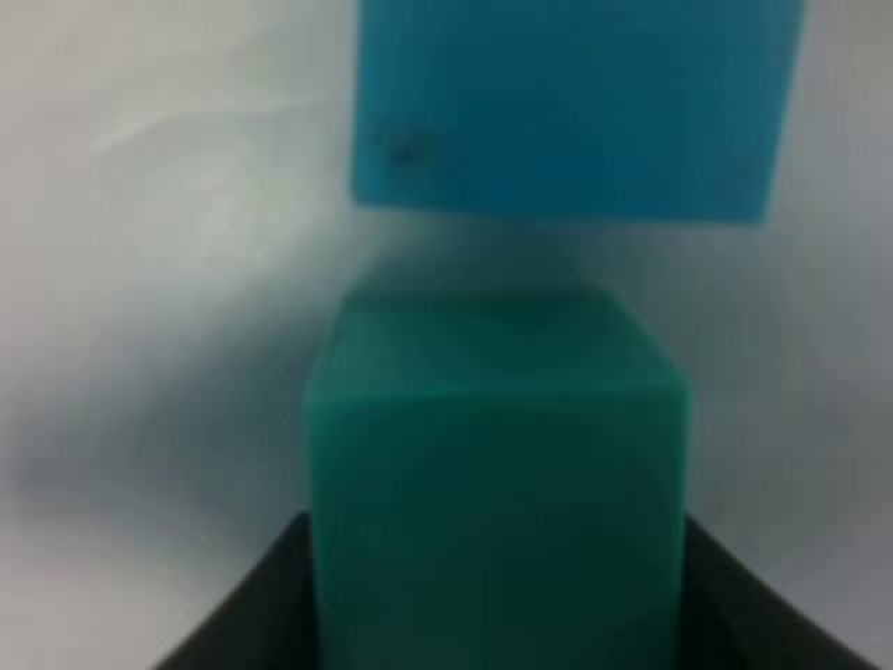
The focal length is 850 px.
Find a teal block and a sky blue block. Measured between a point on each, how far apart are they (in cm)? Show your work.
Teal block: pixel (497, 436), depth ≈ 9.8 cm
Sky blue block: pixel (504, 108), depth ≈ 9.3 cm
Gap across the image ≈ 3.6 cm
Depth gap = 9.8 - 9.3 = 0.5 cm
Straight-line distance = √(gap across the image² + depth gap²) = √(3.6² + 0.5²) = 3.6 cm
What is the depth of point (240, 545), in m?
0.129
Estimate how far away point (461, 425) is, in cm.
9.7
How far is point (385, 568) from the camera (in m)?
0.100
